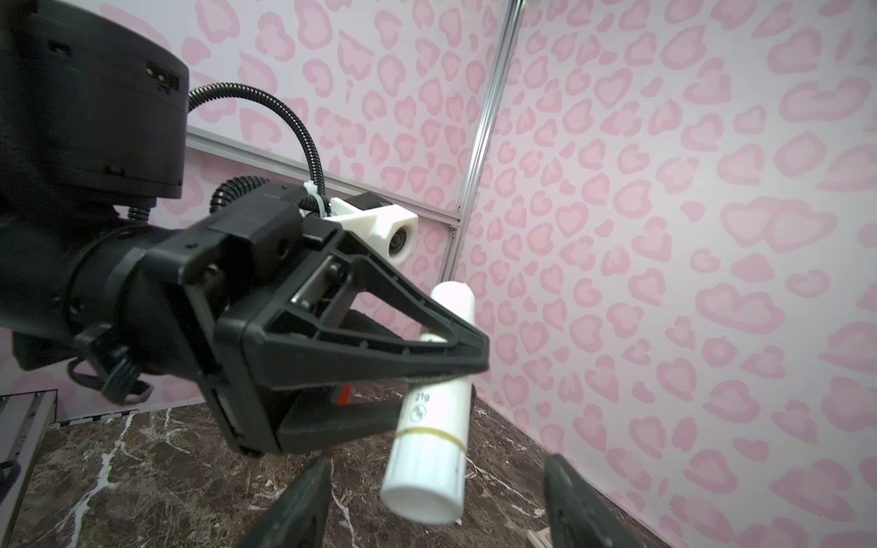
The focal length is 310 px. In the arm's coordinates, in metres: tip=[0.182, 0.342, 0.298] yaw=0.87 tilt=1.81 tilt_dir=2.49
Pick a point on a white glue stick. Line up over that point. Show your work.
White glue stick: pixel (425, 478)
Where the gripper would land: (429, 460)
Error right in the picture ~ -0.002 m
Error up in the picture ~ -0.004 m
Picture right, in the arm's axes = (cos(yaw), sin(yaw)) = (cos(0.87), sin(0.87)) = (0.645, 0.764)
Picture up, in the arm's axes = (-sin(yaw), cos(yaw)) = (-0.764, 0.645)
Move = error right * picture right + error up * picture up = -0.002 * (0.645, 0.764) + (-0.004) * (-0.764, 0.645) = (0.002, -0.004) m
New position = tip + move = (0.182, 0.342) + (0.002, -0.004) = (0.184, 0.338) m
Distance to move = sqrt(0.002**2 + (-0.004)**2) = 0.004 m
Lined up before the move (within 0.02 m)? 0.004 < 0.02, so yes
